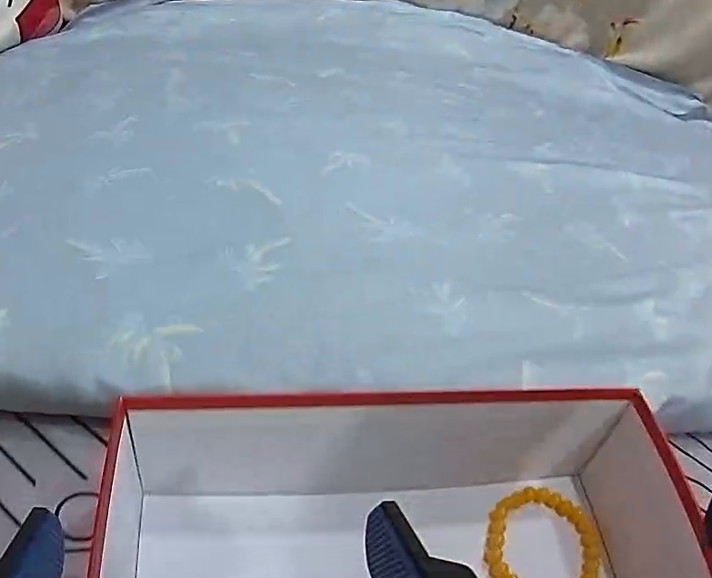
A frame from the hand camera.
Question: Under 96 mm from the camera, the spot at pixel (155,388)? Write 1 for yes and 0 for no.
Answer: 0

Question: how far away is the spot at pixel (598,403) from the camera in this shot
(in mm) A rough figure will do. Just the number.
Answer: 234

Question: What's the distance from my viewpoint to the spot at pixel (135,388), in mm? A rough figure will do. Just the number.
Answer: 224

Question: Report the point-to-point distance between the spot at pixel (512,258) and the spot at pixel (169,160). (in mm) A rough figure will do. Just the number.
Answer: 246

